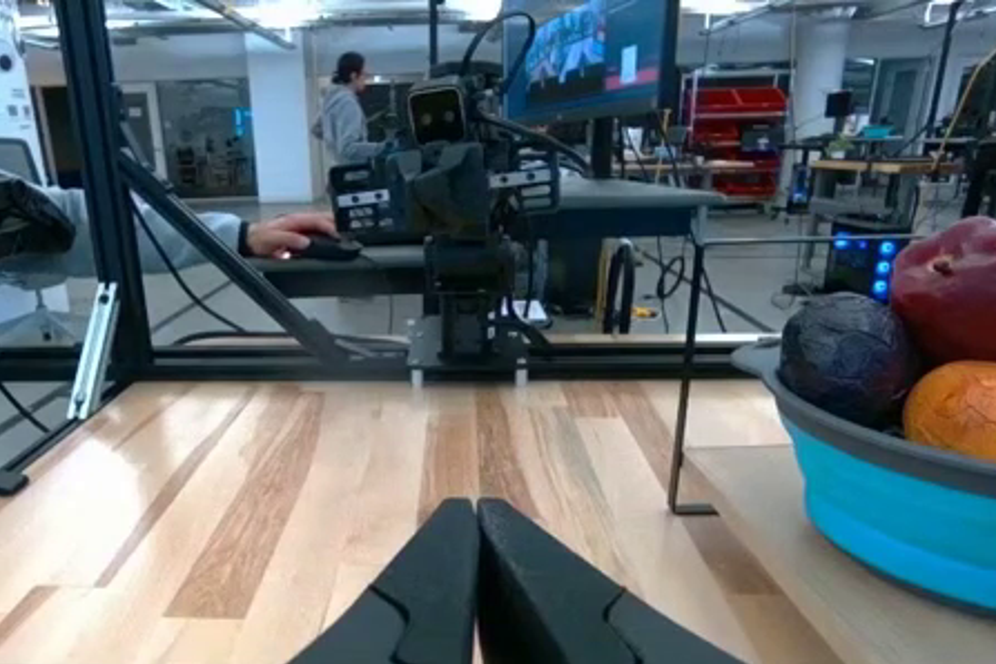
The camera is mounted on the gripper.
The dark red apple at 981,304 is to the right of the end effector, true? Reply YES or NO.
YES.
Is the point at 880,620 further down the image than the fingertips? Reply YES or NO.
YES.
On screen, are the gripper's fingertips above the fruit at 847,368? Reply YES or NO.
NO.
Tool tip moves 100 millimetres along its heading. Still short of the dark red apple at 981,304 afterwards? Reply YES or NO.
YES.
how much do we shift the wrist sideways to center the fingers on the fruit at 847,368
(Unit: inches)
7 inches right.
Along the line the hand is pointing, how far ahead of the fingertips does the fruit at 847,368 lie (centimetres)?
Around 21 centimetres.
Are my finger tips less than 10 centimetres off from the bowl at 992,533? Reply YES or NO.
NO.
